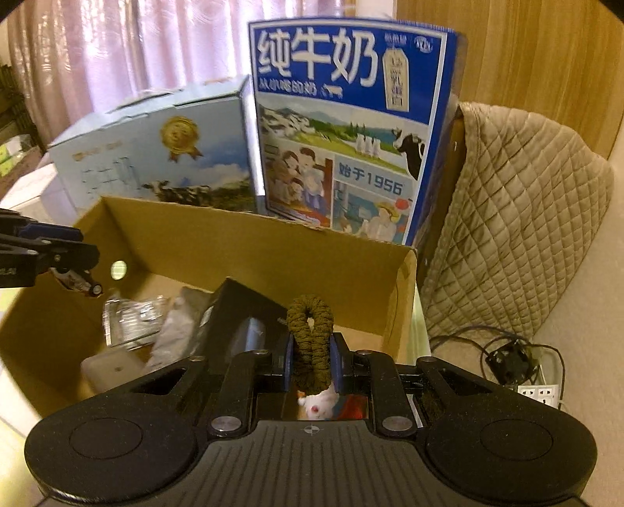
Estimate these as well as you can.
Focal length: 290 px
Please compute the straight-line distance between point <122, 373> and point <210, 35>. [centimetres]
124.6 centimetres
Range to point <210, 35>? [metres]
0.847 metres
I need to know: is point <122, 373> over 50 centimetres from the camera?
No
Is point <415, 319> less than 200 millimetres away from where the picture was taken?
No
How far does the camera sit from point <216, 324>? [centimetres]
22.2 centimetres
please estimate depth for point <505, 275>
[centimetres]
48.0 centimetres
